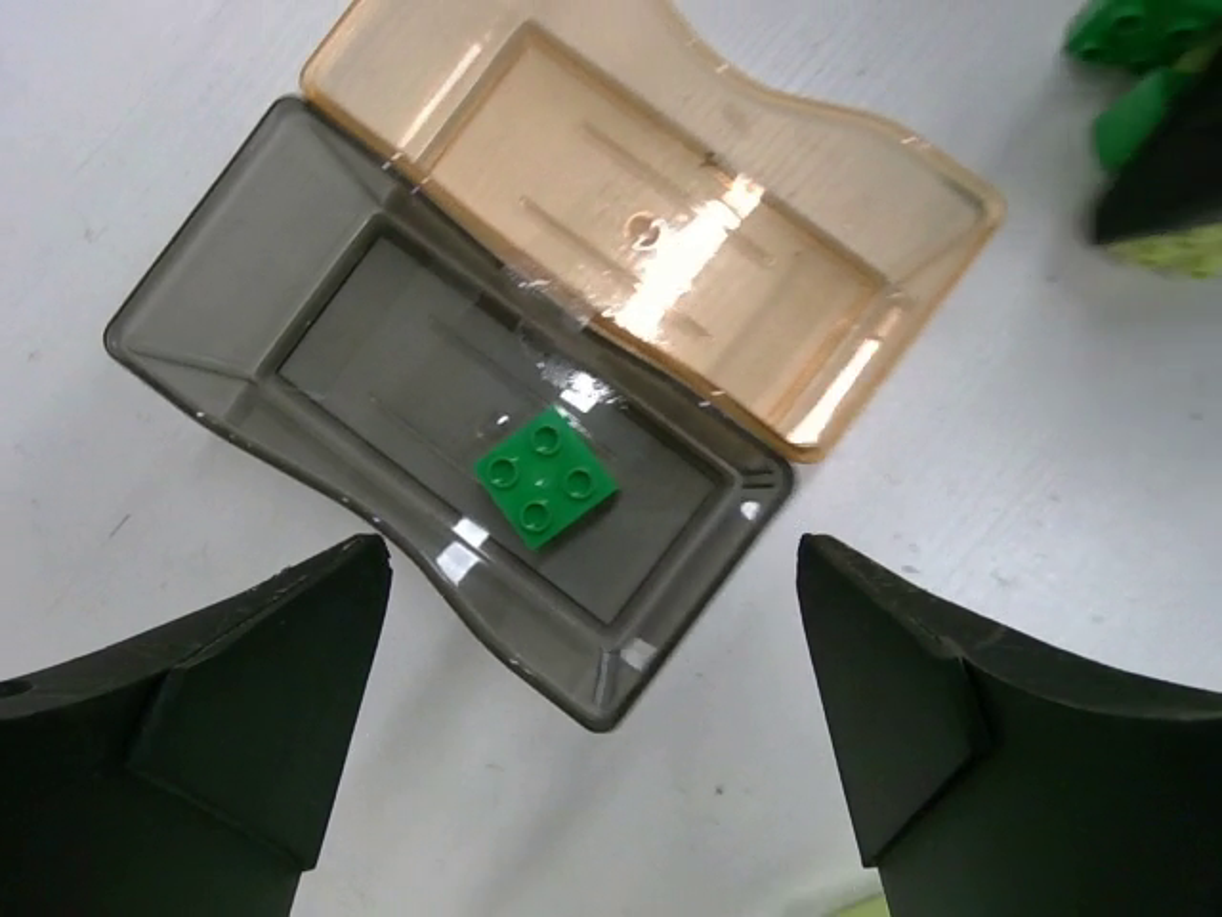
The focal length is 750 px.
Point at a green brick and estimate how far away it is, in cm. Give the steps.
Position in the image: (548, 480)
Opposite edges: (510, 433), (577, 522)
Size in the image = sqrt((577 - 510)^2 + (522 - 433)^2) = 111 px
Actual size: about 3.2 cm
Distance = focal length * actual size / size in the image = 750 * 3.2 / 111 = 21.6 cm
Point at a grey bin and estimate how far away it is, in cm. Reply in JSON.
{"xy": [384, 383], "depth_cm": 24.3}
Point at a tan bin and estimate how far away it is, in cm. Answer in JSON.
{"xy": [650, 230], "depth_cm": 24.3}
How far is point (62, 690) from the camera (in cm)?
7.5
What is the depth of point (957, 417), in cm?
23.8
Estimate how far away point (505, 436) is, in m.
0.241
